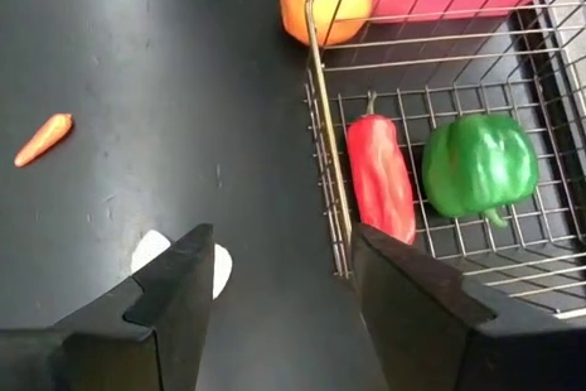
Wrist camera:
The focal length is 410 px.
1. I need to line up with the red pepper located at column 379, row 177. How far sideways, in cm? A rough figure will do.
9 cm right
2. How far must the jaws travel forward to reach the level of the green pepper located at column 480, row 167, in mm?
185 mm
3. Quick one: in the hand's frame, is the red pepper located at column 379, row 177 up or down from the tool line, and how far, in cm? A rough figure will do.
6 cm down
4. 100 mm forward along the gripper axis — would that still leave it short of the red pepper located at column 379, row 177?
yes
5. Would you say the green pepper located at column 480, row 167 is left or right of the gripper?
right
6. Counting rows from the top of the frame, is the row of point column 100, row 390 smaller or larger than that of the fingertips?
larger
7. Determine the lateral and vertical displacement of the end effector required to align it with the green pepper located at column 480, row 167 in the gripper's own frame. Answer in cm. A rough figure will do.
15 cm right / 4 cm down
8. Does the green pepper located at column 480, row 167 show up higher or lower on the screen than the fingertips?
higher
